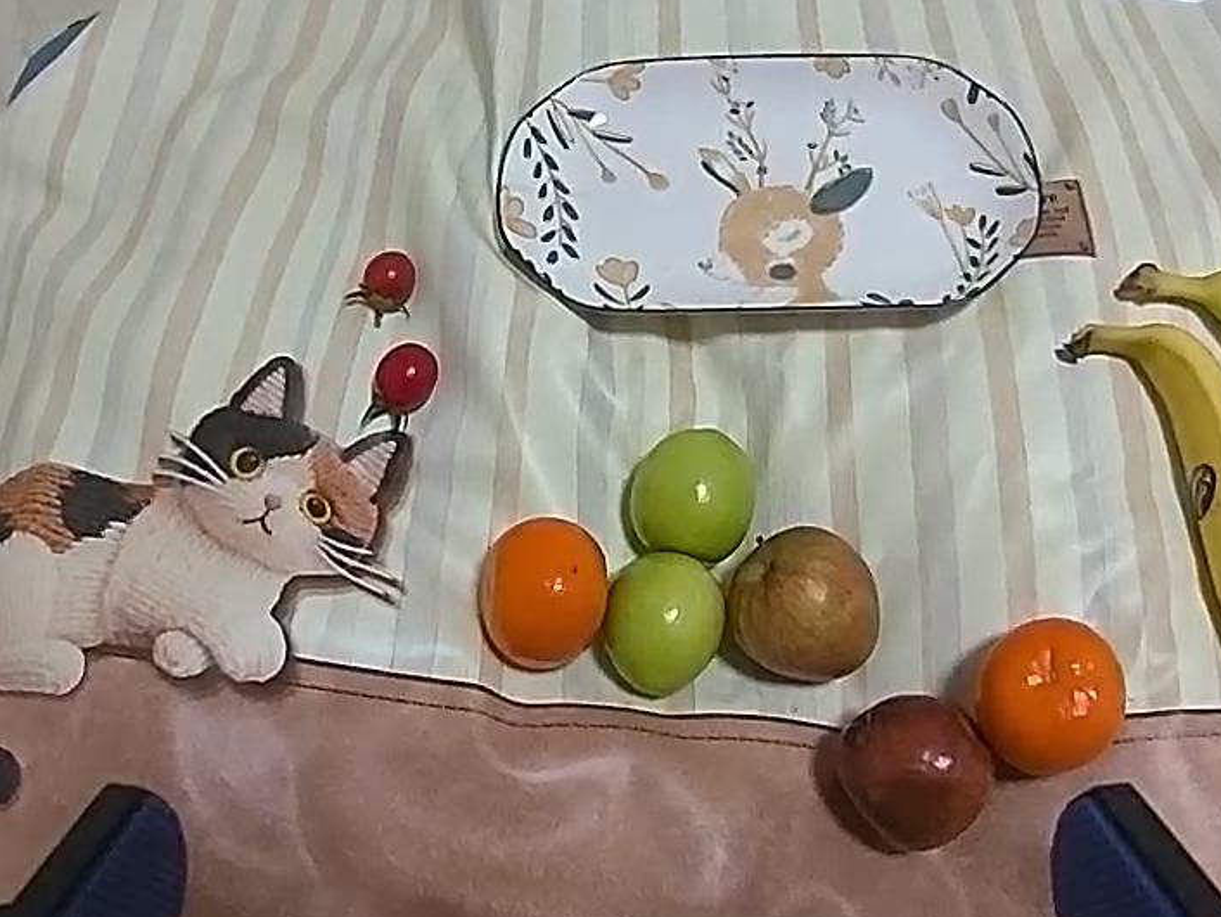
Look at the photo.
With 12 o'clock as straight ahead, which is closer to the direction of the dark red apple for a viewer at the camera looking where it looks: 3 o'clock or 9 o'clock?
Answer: 3 o'clock
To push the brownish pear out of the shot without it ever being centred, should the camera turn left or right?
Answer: Left
